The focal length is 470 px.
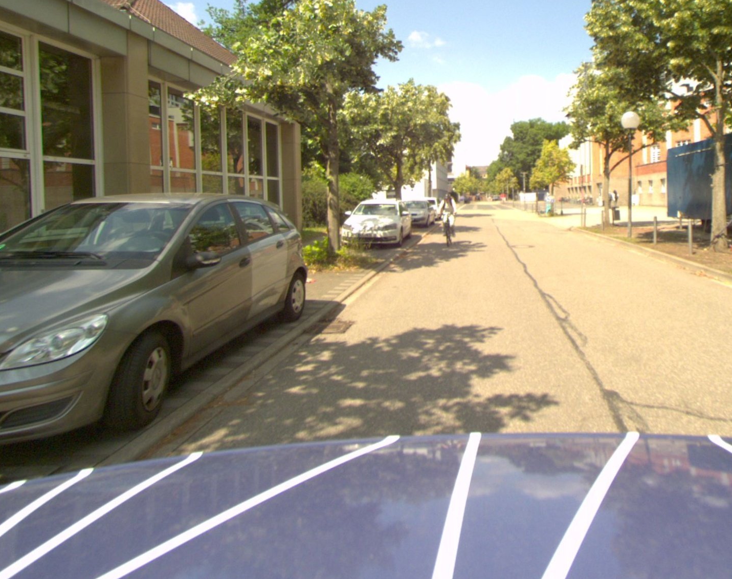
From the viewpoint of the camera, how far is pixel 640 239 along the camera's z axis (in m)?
13.3

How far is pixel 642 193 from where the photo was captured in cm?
4011

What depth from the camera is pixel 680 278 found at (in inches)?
312

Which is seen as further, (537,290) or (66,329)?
(537,290)

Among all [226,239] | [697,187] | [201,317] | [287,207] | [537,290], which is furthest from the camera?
[287,207]

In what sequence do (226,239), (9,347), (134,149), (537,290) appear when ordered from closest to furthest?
1. (9,347)
2. (226,239)
3. (537,290)
4. (134,149)

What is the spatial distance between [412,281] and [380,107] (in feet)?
34.1

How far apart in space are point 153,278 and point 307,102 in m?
6.14

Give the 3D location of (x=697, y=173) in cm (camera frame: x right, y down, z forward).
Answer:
(1051, -348, 1259)

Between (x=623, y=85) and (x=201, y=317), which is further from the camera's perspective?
(x=623, y=85)

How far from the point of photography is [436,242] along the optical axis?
16.8 metres

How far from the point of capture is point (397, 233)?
1406cm

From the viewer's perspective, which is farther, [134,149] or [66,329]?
[134,149]

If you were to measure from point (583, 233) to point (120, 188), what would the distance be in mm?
15196

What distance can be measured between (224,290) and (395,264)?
303 inches

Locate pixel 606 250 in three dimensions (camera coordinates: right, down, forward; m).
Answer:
(6.85, -0.98, 12.20)

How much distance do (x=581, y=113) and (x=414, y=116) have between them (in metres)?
7.02

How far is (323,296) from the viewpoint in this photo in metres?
8.54

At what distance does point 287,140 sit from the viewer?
53.1 feet

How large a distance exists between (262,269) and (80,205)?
566 cm

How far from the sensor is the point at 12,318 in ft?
11.7

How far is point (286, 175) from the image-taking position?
54.0ft

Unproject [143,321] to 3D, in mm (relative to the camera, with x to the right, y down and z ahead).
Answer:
(-1484, 183, 3826)
